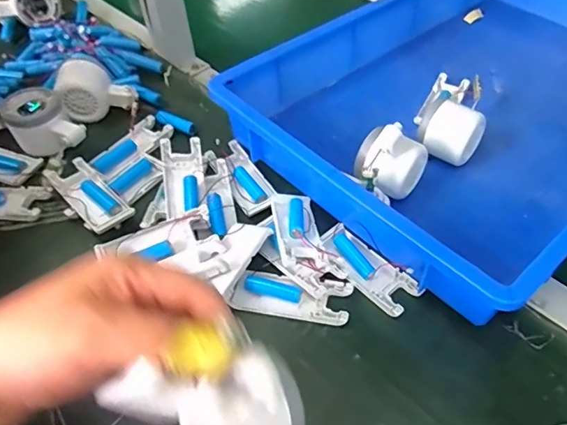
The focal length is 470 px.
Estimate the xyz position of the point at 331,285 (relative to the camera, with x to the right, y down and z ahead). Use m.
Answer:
(0.043, 0.065, 0.411)

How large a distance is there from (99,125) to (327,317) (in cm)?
36.4

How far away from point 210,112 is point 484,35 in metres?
0.402

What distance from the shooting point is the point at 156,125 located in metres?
0.568

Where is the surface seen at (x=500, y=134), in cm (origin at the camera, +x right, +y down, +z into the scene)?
(24.7, -8.8, 52.4)

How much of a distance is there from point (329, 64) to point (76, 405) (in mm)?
451

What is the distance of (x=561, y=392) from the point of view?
340 millimetres

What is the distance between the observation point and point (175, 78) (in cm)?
62.9

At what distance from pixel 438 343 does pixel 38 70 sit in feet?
1.933

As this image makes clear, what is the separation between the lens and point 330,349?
38.2 centimetres

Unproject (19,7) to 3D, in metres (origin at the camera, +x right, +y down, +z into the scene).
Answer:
(-0.345, -0.268, 0.679)

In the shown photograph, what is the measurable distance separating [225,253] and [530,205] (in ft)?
0.993

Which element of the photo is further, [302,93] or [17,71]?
[17,71]

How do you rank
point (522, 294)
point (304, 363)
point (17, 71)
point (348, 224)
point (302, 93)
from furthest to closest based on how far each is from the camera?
point (17, 71) > point (302, 93) > point (348, 224) > point (304, 363) > point (522, 294)

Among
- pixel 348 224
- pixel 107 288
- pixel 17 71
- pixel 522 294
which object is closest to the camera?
pixel 107 288

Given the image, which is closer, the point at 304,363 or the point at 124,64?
the point at 304,363

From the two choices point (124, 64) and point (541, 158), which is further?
point (124, 64)

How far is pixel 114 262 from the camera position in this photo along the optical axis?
9.34 inches

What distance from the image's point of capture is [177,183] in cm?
48.4

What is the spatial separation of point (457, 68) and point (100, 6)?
1.756 ft

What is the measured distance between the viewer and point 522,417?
33.0 centimetres

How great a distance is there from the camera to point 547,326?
1.235 ft

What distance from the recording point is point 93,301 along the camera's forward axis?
22.6 cm
